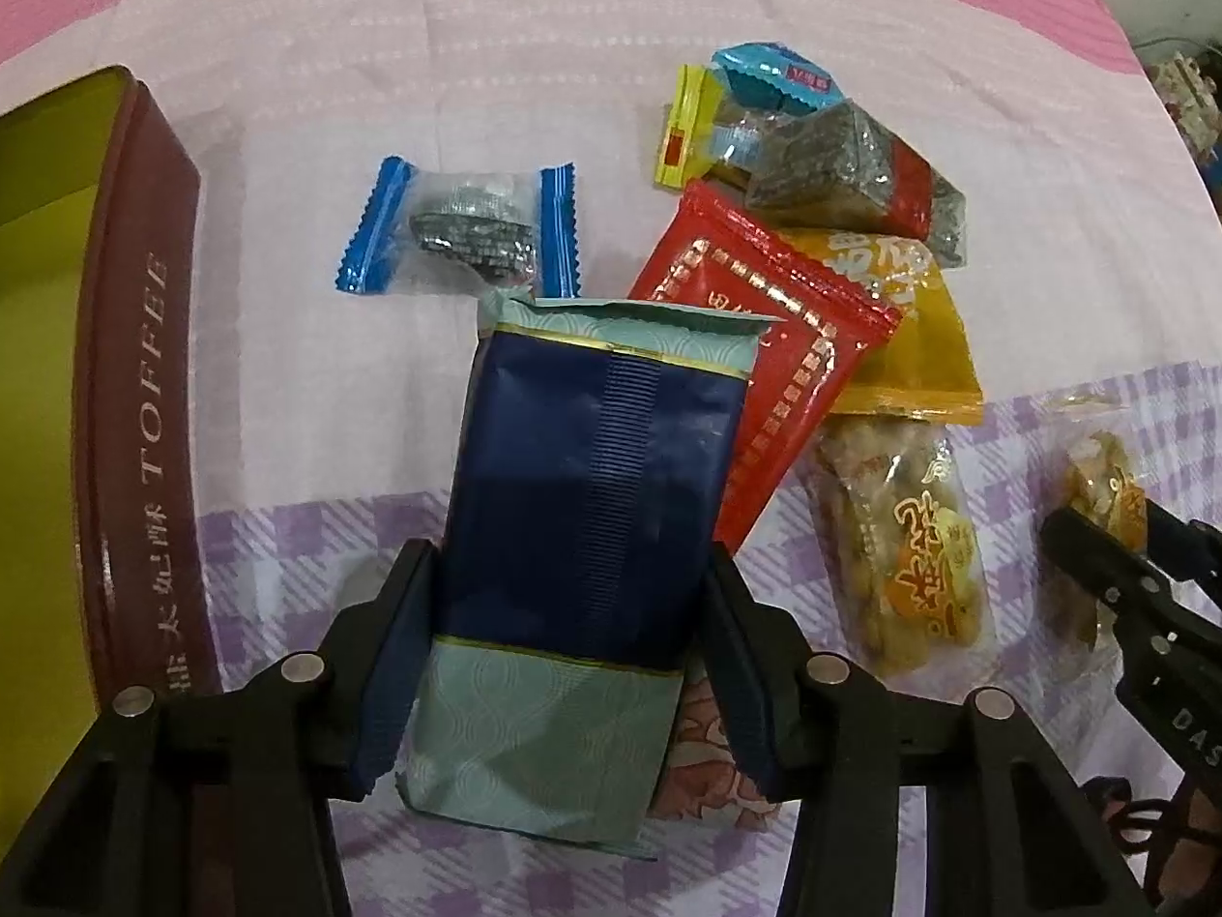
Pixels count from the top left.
If the red packet at x=717, y=259 and the blue packet at x=433, y=233 were both pushed rightward across the camera's view, which of the blue packet at x=433, y=233 or the red packet at x=717, y=259 would be in the lead? the red packet
If the red packet at x=717, y=259 tows the blue packet at x=433, y=233 behind it, which way is the pair heading in the image, right or left? right
